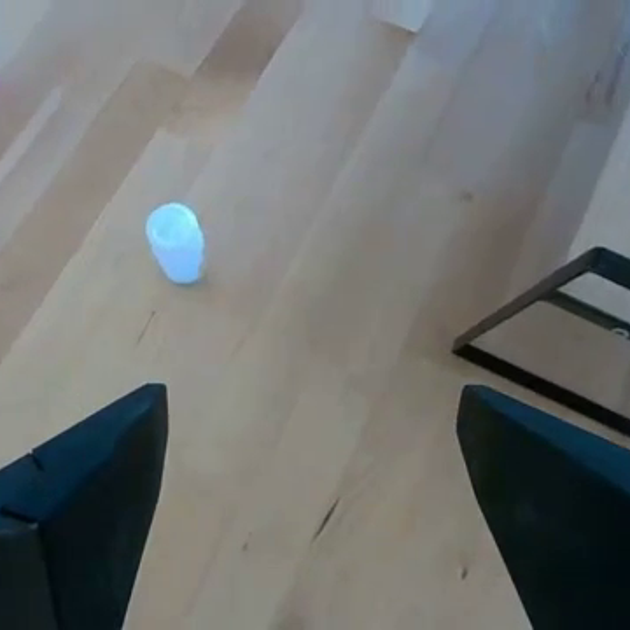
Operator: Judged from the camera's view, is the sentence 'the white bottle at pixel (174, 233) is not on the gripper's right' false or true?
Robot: True.
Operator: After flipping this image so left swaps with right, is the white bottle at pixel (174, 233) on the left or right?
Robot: Right.
